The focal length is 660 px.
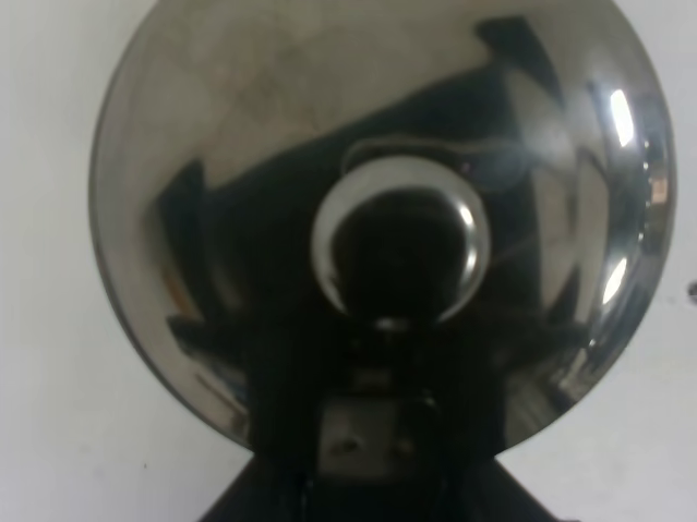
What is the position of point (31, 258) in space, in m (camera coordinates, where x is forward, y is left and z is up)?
(0.219, 0.104, 0.001)

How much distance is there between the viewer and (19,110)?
22.1 centimetres

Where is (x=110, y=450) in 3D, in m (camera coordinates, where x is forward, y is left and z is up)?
(0.217, 0.077, -0.062)

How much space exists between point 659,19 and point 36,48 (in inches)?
7.78

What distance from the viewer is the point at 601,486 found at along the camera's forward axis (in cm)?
20.6

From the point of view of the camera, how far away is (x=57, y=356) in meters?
0.22

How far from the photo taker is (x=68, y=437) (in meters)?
0.22

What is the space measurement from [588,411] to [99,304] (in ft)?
0.52

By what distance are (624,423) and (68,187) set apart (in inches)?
7.57

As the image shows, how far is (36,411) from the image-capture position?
0.22 meters

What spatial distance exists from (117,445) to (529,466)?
13.2 centimetres

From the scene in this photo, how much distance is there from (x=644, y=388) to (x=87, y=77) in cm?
20.2

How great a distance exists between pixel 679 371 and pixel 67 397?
19.4cm

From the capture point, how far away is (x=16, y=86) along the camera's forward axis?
0.728 feet

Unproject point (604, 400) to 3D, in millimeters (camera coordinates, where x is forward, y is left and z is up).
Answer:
(206, -79, -43)

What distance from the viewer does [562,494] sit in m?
0.21

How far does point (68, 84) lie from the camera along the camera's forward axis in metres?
0.22

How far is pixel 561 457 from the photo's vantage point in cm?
20.7
